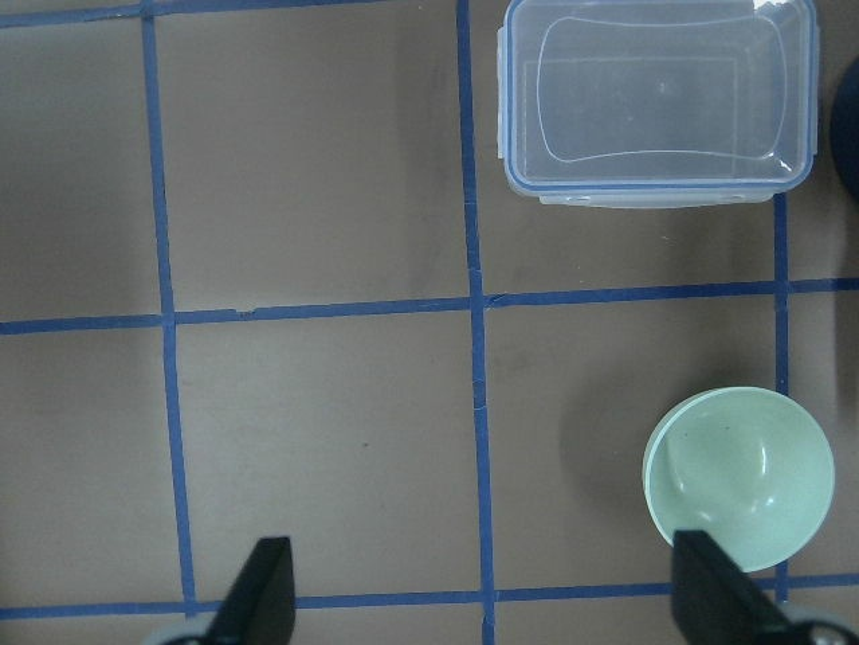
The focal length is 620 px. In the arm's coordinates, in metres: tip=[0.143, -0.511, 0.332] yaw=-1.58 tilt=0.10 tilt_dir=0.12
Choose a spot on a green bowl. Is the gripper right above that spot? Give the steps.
Green bowl: at (738, 469)
Where the gripper would land: (457, 394)
Error right in the image ≈ 0.220 m
Error up in the image ≈ -0.063 m
Image right, in the arm's axes = (cos(yaw), sin(yaw)) = (cos(-1.58), sin(-1.58)) = (-0.009, -1.000)
Image up, in the arm's axes = (-sin(yaw), cos(yaw)) = (1.000, -0.009)
Move = error right · image right + error up · image up = 0.220 · (-0.009, -1.000) + (-0.063) · (1.000, -0.009) = (-0.065, -0.219) m
New position = tip + move = (0.143, -0.511) + (-0.065, -0.219) = (0.078, -0.730) m
Distance to move = √((-0.065)² + (-0.219)²) = 0.228 m
Lined up (within 0.02 m)? 0.228 ≥ 0.02, so no
